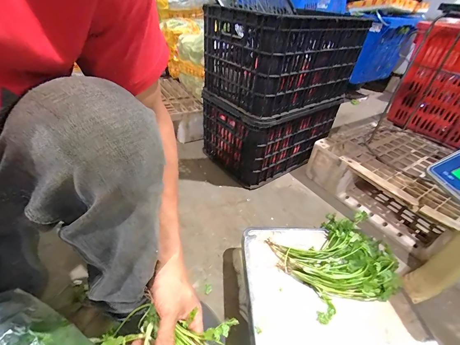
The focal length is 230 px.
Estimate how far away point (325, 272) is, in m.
0.499
